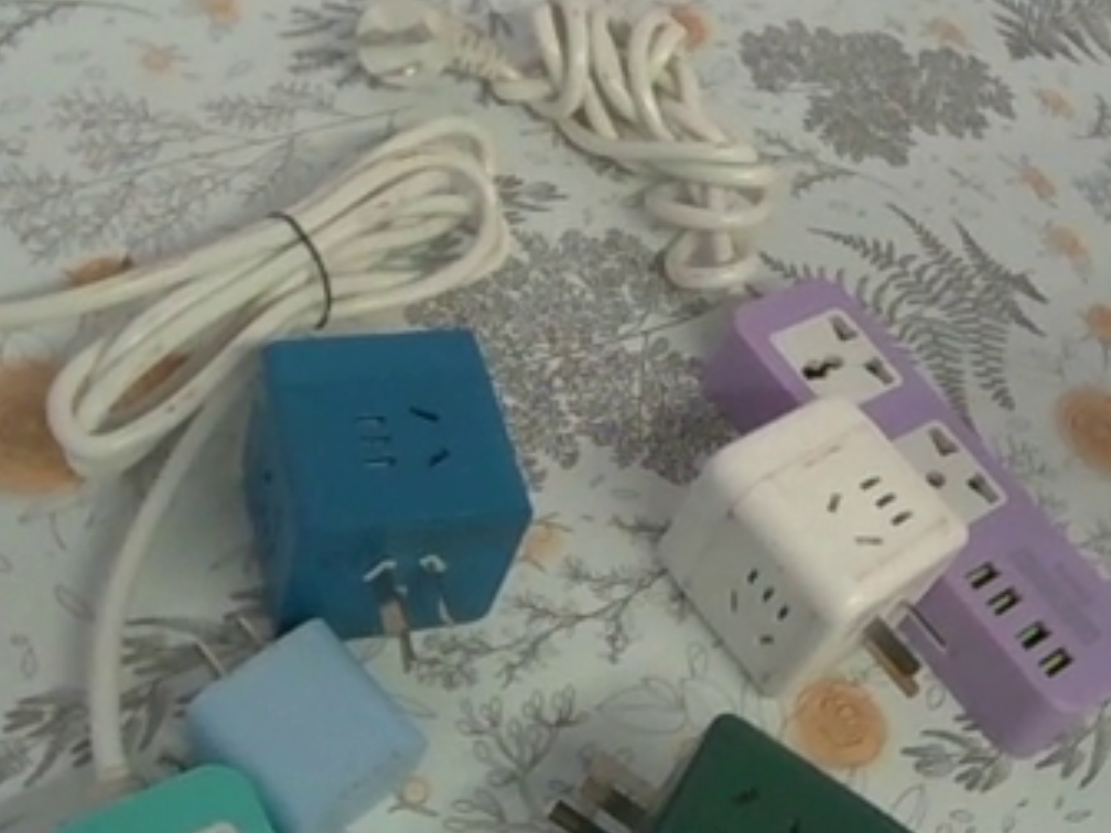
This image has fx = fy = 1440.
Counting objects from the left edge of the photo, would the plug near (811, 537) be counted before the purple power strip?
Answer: yes
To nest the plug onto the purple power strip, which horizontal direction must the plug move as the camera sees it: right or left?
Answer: right
